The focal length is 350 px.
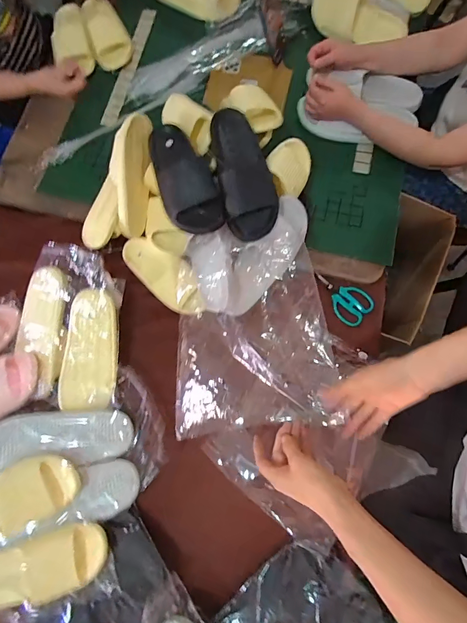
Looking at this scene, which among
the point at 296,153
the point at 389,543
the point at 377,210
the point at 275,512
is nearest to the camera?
the point at 389,543

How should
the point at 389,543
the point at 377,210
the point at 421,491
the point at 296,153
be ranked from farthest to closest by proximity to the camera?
1. the point at 377,210
2. the point at 296,153
3. the point at 421,491
4. the point at 389,543

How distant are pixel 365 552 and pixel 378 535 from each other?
0.89 inches

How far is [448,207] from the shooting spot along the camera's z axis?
3.349 feet

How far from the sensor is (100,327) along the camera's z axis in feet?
2.372

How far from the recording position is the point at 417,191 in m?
1.007

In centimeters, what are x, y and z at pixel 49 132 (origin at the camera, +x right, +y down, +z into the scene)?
(-48.9, -47.6, 91.9)

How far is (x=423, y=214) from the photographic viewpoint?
0.956 m

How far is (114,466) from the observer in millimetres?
682

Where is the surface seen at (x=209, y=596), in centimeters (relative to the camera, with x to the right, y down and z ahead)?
(-4.4, 51.8, 62.9)

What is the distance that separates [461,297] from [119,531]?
1.017 meters

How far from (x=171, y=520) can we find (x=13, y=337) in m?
0.508

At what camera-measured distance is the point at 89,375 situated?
0.724 metres

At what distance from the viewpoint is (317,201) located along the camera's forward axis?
2.777 ft

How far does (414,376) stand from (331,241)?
0.481 m

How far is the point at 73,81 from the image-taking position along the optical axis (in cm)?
89.4

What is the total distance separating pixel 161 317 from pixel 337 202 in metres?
0.513

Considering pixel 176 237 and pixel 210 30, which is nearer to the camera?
pixel 176 237

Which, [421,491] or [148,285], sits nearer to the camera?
[421,491]

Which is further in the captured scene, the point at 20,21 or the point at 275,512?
the point at 20,21

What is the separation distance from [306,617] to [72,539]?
43.5cm

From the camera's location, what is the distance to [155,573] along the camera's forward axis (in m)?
0.629

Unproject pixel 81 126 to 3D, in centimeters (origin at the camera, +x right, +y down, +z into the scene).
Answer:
(-41.3, -50.2, 94.0)
